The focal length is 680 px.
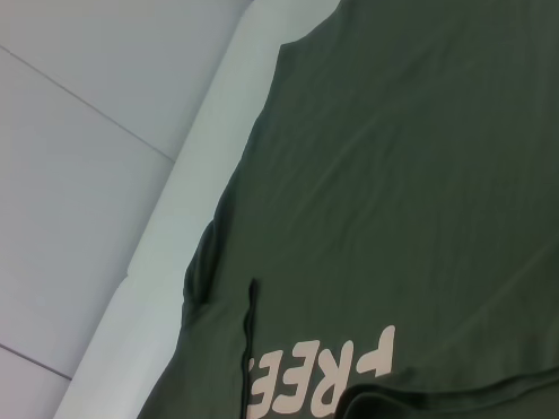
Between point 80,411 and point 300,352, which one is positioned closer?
point 300,352

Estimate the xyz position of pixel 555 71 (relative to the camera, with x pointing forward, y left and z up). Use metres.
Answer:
(0.420, -0.166, 0.083)

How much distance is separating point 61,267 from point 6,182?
14.3 cm

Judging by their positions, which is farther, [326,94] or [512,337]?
[326,94]

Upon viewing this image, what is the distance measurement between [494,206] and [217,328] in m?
0.31

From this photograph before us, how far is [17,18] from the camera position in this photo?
1050 mm

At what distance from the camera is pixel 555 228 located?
1.136 ft

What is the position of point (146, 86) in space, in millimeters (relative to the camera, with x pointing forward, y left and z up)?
(1152, 224, 207)

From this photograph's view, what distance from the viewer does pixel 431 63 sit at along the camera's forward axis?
0.56 m

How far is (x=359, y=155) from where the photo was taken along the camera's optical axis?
1.888ft

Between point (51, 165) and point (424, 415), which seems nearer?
point (424, 415)

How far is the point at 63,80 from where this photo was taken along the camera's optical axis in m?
1.07

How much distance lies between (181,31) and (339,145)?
27.22 inches

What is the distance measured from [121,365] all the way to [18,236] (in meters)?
0.29

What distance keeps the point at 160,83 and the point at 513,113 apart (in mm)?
832

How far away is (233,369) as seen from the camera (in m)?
0.55

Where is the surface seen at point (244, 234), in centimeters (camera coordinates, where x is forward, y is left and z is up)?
(69.4, 3.6, -2.5)

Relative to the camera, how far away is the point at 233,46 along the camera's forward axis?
123.5cm

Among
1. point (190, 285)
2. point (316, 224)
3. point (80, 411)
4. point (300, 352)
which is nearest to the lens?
point (300, 352)

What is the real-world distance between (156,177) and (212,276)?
45.9cm

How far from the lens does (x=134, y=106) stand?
113.0 cm

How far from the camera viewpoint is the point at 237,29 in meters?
1.29

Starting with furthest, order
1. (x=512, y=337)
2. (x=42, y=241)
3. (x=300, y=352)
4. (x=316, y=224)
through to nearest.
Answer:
(x=42, y=241) → (x=316, y=224) → (x=300, y=352) → (x=512, y=337)
